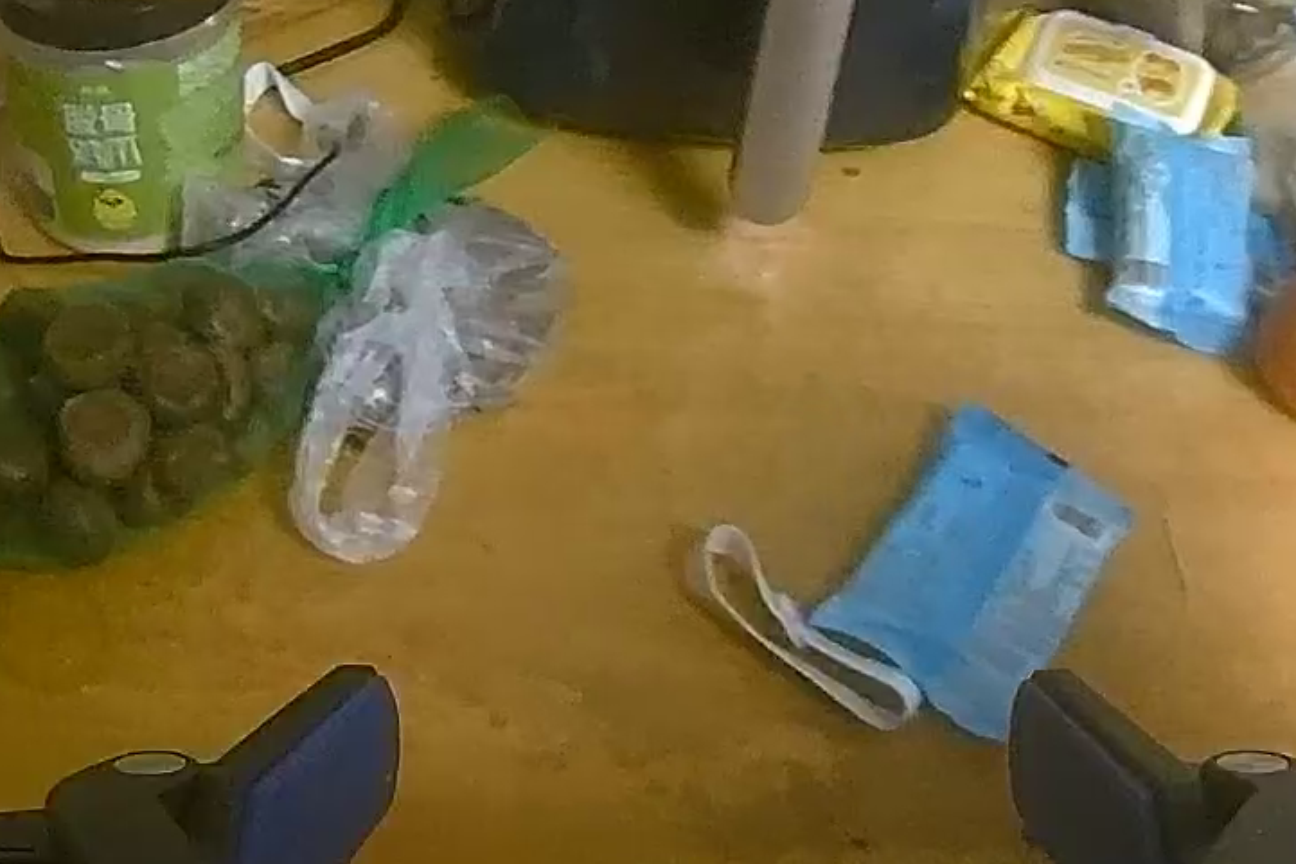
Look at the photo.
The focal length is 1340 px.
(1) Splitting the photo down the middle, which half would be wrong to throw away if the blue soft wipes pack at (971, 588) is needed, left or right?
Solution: right
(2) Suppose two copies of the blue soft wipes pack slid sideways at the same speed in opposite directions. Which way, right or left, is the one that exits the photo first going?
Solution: right
